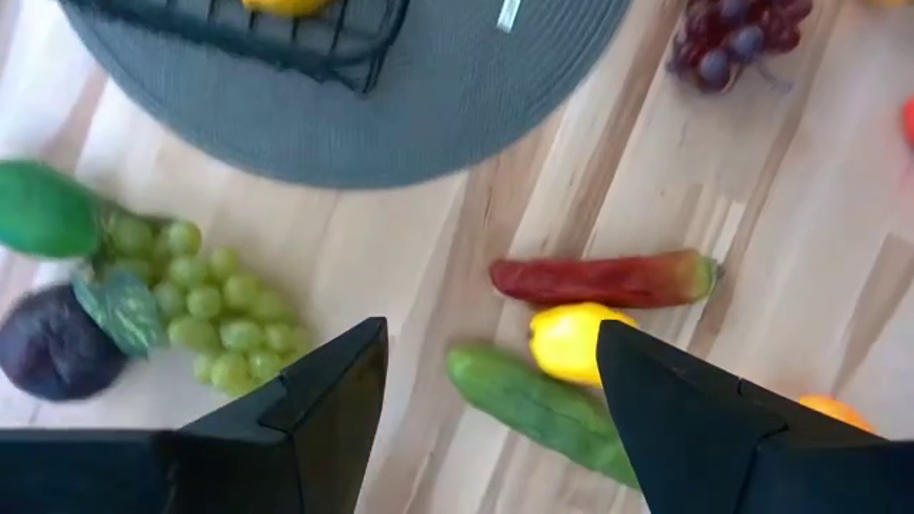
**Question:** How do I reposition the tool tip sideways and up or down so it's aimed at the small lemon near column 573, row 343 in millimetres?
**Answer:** 52 to the right, 74 down

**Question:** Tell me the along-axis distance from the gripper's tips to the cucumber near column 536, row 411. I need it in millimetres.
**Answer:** 122

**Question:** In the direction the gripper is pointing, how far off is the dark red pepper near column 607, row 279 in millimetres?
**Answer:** 149

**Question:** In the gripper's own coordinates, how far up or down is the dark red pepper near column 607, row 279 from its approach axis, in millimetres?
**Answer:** 45 down

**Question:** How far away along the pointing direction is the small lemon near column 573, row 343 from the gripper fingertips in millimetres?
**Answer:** 128

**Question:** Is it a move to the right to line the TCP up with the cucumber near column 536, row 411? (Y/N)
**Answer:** Y

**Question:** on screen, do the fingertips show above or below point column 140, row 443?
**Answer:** above

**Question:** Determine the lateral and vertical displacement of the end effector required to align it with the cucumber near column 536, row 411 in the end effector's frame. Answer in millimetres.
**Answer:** 33 to the right, 115 down

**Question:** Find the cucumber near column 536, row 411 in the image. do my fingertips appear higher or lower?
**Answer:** higher

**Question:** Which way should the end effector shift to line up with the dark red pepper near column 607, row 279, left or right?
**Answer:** right

